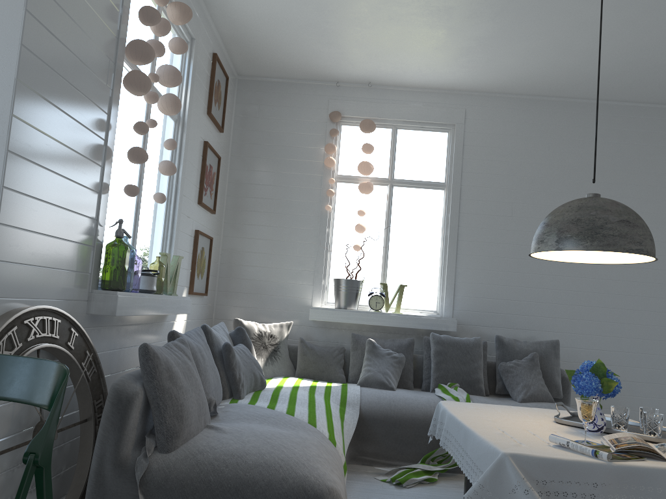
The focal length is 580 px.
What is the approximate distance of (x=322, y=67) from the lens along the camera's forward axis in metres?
5.92

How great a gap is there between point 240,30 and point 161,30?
1.74 m

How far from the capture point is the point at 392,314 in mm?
5803

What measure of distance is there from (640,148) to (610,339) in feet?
6.79

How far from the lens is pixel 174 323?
4757mm

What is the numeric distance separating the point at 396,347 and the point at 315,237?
4.81 feet

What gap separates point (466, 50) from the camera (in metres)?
5.29

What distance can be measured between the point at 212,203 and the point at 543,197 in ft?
11.4

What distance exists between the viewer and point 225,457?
2619mm

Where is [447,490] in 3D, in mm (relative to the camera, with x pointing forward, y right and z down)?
(4113, 814, 1644)

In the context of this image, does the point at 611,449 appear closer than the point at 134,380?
Yes

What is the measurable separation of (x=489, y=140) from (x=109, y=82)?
13.8ft

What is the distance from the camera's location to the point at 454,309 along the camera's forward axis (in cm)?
607

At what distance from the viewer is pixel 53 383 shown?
1.82m

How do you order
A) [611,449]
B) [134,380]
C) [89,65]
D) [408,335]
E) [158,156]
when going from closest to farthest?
[611,449], [134,380], [89,65], [158,156], [408,335]

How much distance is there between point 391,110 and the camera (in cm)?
626

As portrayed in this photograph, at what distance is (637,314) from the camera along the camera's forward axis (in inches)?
237

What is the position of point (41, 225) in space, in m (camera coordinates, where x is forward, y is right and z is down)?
(2.61, -1.32, -0.16)

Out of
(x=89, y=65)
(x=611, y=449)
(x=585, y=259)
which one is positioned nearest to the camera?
(x=611, y=449)

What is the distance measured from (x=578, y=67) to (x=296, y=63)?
2.73m

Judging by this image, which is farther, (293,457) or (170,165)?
(170,165)

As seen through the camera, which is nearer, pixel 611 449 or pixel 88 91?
pixel 611 449

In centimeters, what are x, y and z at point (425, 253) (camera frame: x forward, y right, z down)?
(620, 99, -7)
